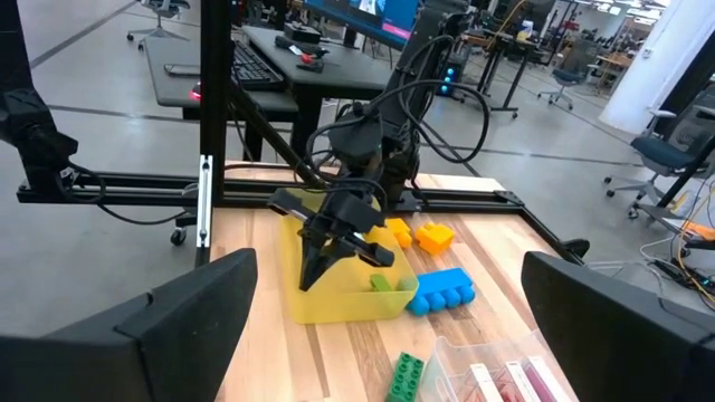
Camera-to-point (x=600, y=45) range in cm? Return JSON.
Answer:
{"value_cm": 491.8}
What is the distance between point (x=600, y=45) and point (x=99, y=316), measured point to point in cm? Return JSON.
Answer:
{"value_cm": 629.0}
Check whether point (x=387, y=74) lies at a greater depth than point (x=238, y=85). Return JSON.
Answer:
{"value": true}
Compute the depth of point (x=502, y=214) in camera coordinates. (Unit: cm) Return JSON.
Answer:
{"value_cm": 90.2}
